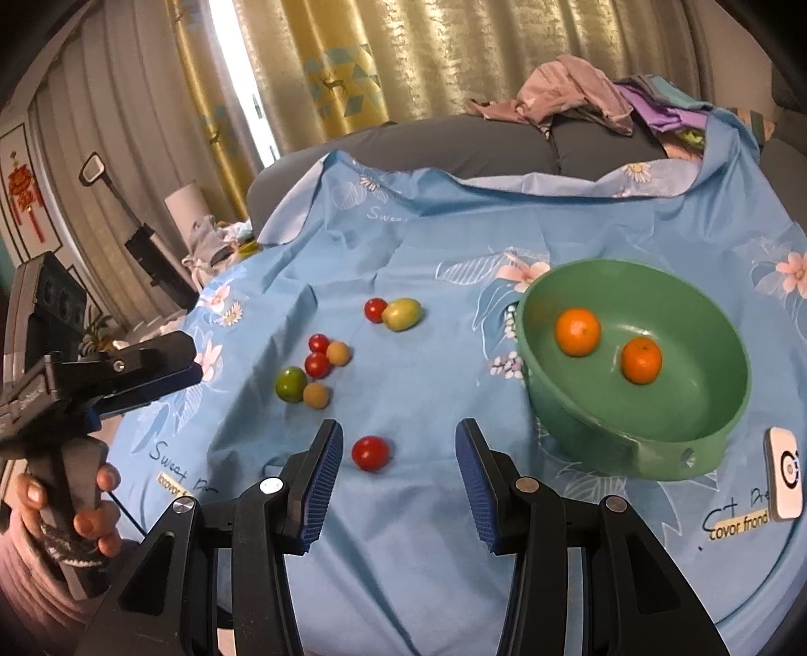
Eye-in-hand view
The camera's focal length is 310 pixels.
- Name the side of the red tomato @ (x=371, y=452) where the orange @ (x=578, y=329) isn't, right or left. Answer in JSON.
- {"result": "left"}
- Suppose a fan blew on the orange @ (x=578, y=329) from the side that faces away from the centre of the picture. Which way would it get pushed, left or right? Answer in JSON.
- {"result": "left"}
